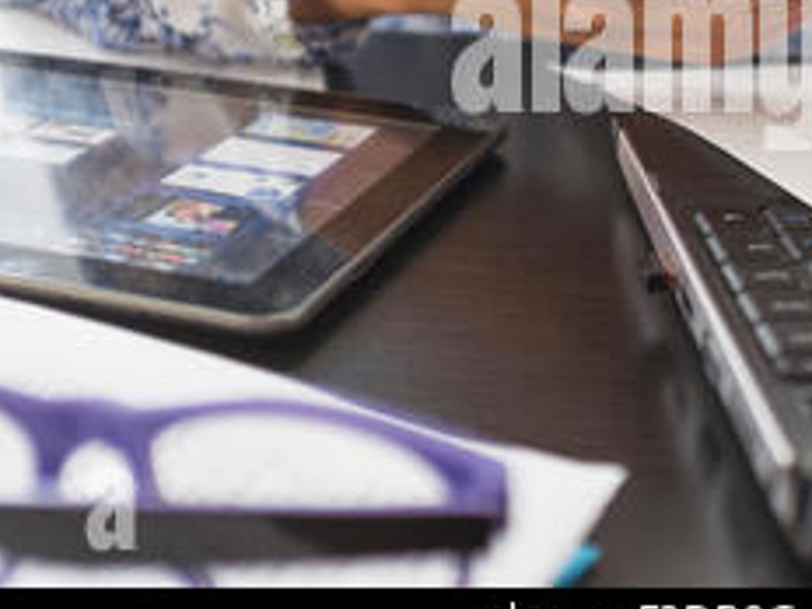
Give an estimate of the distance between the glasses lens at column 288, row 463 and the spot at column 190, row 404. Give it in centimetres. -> Estimated: 3.3 cm.
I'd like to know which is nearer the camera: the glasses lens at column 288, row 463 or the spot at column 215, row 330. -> The glasses lens at column 288, row 463, by the look of it.
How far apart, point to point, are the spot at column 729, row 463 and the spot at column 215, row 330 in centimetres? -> Best guess: 12.8 cm.
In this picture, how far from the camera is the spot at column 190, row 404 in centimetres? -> That's 34.3 cm.
